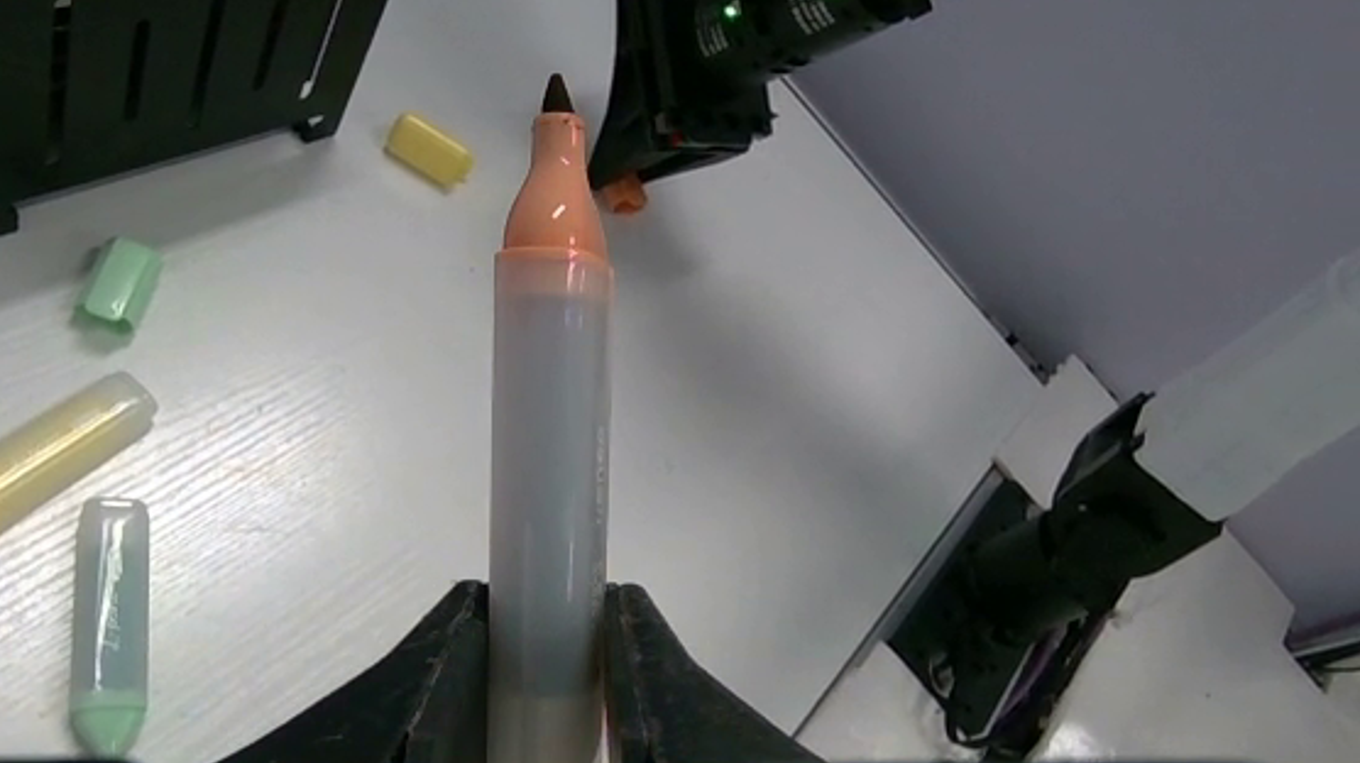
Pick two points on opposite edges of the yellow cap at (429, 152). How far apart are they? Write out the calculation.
Real size ≈ 4.6 cm
Edges: (392, 127), (467, 178)
Size in the image = sqrt((467 - 392)^2 + (178 - 127)^2) = 91 px
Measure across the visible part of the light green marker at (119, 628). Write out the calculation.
Real size ≈ 2.4 cm
Edges: (72, 628), (147, 628)
Size in the image = 147 - 72 = 75 px
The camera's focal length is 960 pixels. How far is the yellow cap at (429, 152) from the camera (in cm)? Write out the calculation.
Depth = focal length * real size / size in the image = 960 * 4.6 / 91 = 48.5 cm
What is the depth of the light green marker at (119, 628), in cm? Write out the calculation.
Depth = focal length * real size / size in the image = 960 * 2.4 / 75 = 30.7 cm
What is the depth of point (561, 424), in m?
0.12
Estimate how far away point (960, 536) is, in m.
0.60
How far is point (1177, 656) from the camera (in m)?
0.66
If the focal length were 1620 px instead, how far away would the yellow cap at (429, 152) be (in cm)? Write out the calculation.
Depth = focal length * real size / size in the image = 1620 * 4.6 / 91 = 81.9 cm
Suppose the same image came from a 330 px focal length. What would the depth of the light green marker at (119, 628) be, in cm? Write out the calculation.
Depth = focal length * real size / size in the image = 330 * 2.4 / 75 = 10.6 cm
